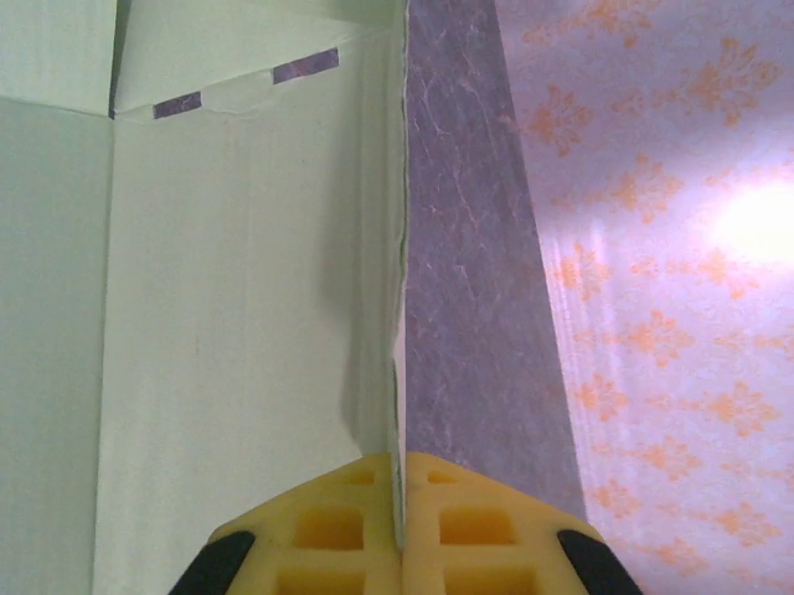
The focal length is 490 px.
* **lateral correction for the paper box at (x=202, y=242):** Left.
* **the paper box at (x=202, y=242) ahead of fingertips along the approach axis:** 9.8 cm.
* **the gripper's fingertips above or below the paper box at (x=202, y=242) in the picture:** Below.
